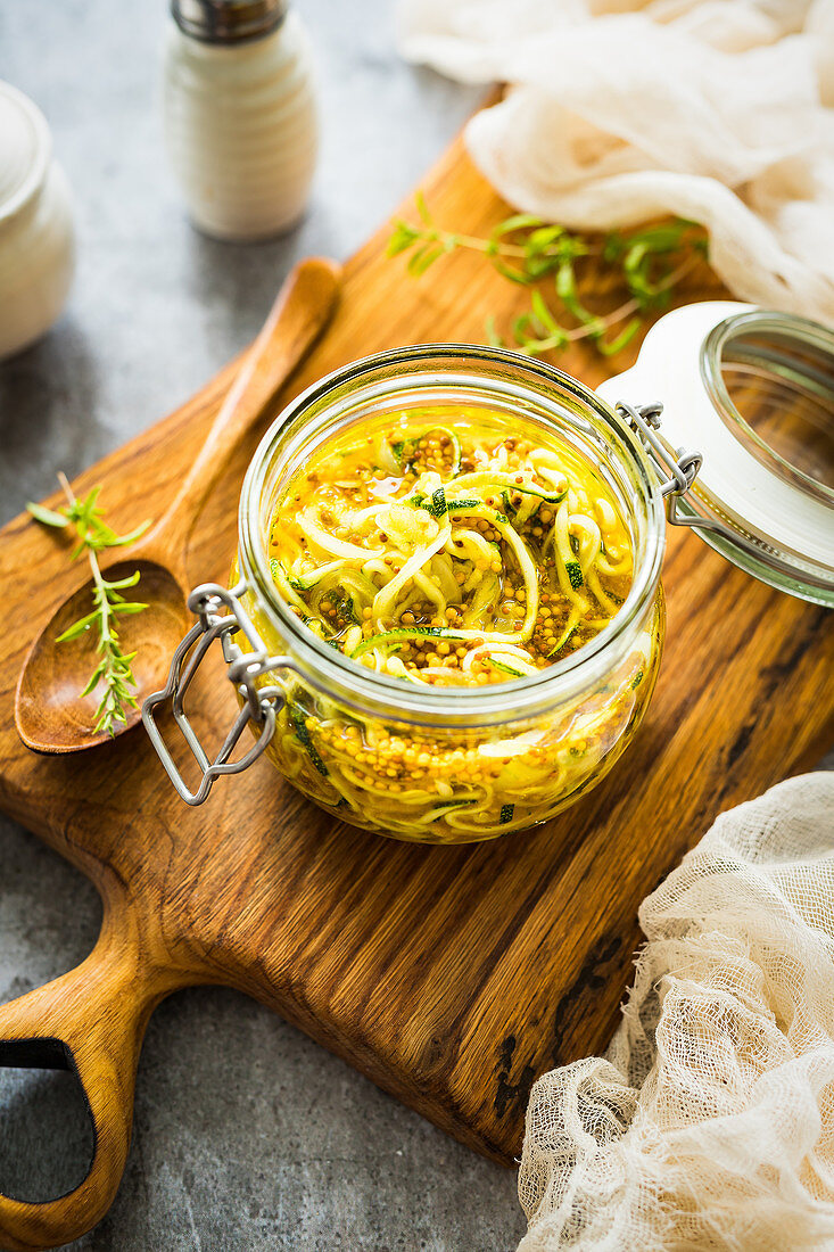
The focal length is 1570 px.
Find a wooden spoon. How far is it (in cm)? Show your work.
Location: (170, 540)
Endpoints: (41, 750), (335, 262)
Size in pixels = √((335 - 41)² + (750 - 262)²) = 570 px
Physical size ≈ 15.4 cm
Depth = focal length × physical size / size in pixels = 1570 × 15.4 / 570 = 42.4 cm
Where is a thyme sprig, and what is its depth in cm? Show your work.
Location: (560, 273)
Endpoints: (387, 253), (675, 283)
Size in pixels = √((675 - 387)² + (283 - 253)²) = 290 px
Physical size ≈ 8.9 cm
Depth = focal length × physical size / size in pixels = 1570 × 8.9 / 290 = 48.2 cm
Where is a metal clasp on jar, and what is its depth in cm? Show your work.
Location: (237, 675)
Endpoints: (201, 802), (234, 587)
Size in pixels = √((234 - 201)² + (802 - 587)²) = 218 px
Physical size ≈ 4.7 cm
Depth = focal length × physical size / size in pixels = 1570 × 4.7 / 218 = 33.8 cm
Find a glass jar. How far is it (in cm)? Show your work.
Location: (431, 729)
Endpoints: (446, 841), (457, 349)
Size in pixels = √((457 - 446)² + (841 - 349)²) = 492 px
Physical size ≈ 11.0 cm
Depth = focal length × physical size / size in pixels = 1570 × 11.0 / 492 = 35.1 cm
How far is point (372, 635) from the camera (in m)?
0.356
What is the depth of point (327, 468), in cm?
38.3
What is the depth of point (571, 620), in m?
0.359
